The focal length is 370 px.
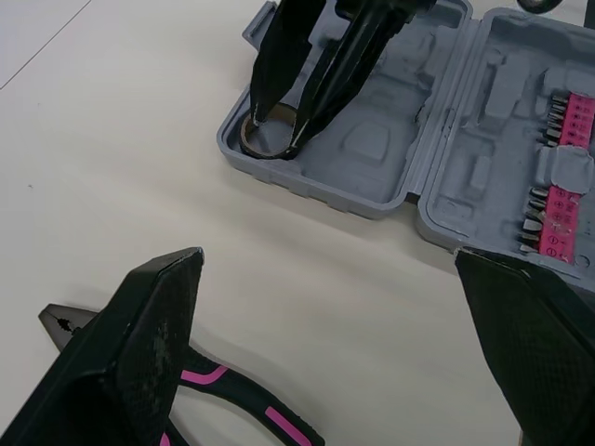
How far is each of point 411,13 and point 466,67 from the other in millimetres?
108

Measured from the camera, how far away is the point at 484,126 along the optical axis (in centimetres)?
23.7

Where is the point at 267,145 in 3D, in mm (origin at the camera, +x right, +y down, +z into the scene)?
(-20, -50, 234)

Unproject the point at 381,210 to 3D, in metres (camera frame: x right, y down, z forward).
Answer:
(0.046, -0.008, 0.203)

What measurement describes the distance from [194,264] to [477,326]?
73 millimetres

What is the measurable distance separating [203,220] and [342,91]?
11.1 centimetres

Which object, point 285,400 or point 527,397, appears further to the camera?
point 285,400

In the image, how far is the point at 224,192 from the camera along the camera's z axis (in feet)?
0.753

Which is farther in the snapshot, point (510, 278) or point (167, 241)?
point (167, 241)

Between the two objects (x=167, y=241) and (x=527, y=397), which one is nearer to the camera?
(x=527, y=397)

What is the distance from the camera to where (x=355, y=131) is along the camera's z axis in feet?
0.791

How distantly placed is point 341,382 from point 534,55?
265 mm

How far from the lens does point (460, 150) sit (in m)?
0.230

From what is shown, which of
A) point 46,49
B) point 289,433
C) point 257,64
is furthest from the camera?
point 46,49

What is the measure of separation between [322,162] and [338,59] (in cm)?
7.8

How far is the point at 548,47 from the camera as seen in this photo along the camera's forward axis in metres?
0.264

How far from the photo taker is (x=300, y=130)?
0.182m

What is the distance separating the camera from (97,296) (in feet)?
0.669

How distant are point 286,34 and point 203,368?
0.564ft

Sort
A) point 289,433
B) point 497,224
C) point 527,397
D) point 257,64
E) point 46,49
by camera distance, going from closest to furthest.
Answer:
1. point 527,397
2. point 289,433
3. point 257,64
4. point 497,224
5. point 46,49

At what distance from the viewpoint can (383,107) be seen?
25.0 centimetres

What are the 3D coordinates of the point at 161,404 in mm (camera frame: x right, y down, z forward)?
(-27, 35, 71)

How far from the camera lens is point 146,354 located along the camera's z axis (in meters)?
0.064
